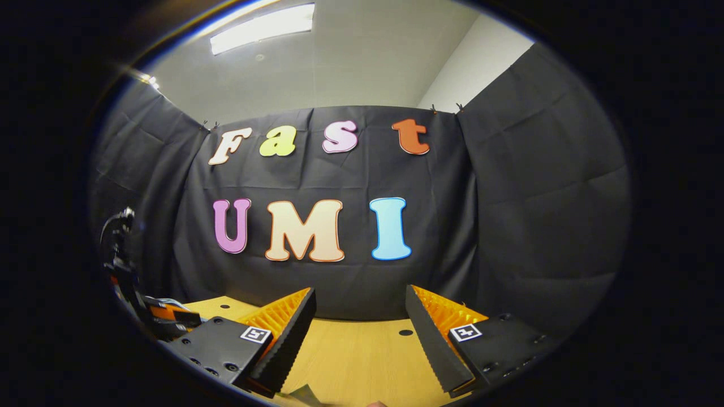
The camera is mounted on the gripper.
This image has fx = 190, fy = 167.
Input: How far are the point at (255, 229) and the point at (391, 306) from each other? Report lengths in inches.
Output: approx. 29.2 inches
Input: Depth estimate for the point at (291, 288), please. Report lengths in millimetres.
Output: approx. 697 millimetres
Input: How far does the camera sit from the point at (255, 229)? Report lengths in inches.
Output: approx. 29.8 inches
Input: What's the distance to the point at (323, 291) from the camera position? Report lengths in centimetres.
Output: approx. 70.1 centimetres
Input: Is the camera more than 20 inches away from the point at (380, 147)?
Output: yep
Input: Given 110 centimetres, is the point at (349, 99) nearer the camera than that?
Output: nope
